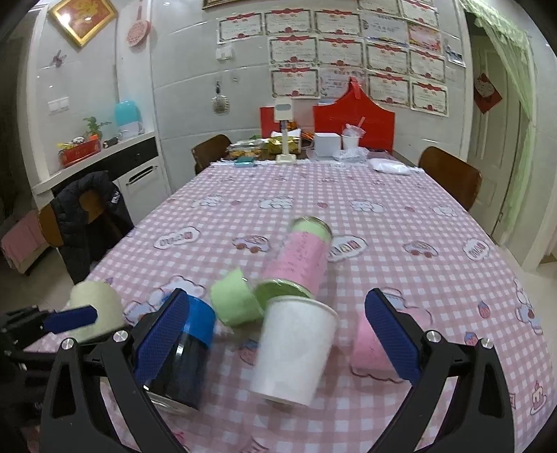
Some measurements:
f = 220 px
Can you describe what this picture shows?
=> Black gripper fingers reach over a table with a pink checked cloth that holds several pink, white, green and blue rounded objects, in a room with chairs and rows of framed sheets on the far wall.
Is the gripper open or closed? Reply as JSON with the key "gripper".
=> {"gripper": "open"}
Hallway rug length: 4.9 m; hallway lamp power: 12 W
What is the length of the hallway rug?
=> The hallway rug is 4.9 m long.
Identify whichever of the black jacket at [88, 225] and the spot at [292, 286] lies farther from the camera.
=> The black jacket at [88, 225]
